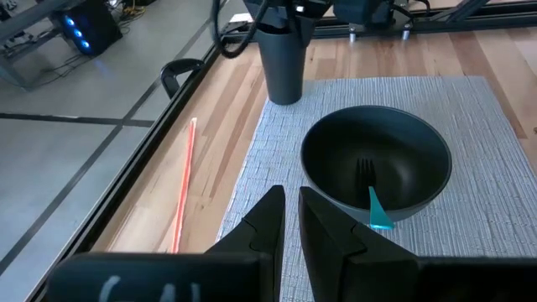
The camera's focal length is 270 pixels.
L/R offset to the orange stick @ (182, 186) (cm; use signs: + is right)	-15
